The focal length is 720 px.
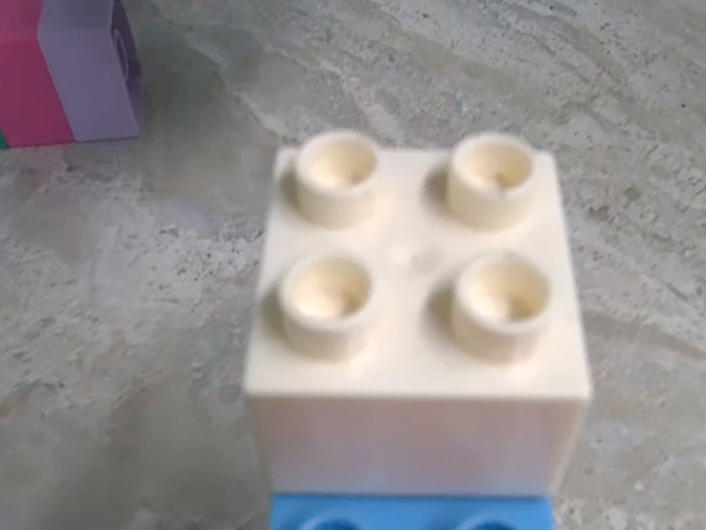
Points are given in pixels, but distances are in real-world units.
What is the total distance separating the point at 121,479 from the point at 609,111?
0.173m

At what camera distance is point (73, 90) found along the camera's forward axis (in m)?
0.223

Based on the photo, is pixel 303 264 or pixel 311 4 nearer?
pixel 303 264

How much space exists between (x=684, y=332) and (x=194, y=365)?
11.6cm

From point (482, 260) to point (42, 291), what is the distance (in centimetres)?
15.2

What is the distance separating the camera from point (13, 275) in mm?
194

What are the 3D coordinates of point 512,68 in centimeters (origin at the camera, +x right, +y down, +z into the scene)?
(5.4, -5.9, 24.8)

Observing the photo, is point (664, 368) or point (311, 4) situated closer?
point (664, 368)

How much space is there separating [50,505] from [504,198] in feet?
0.392

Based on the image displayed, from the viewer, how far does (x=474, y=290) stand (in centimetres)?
6.8

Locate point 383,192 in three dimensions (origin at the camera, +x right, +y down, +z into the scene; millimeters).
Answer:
(4, -7, 80)

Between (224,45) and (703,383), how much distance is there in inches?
7.44

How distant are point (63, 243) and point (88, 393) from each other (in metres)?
0.051

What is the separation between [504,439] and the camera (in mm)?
66

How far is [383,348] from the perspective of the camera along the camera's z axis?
2.60 inches

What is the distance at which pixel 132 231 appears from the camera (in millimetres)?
203

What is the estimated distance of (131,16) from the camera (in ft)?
0.912

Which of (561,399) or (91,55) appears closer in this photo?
(561,399)

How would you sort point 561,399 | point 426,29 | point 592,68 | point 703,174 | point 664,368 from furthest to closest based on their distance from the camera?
point 426,29
point 592,68
point 703,174
point 664,368
point 561,399

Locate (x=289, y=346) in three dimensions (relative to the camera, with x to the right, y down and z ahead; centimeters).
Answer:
(-0.6, 0.7, 6.6)

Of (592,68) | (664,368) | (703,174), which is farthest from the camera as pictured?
(592,68)

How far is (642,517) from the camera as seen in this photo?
5.30 inches

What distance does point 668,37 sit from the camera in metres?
0.257
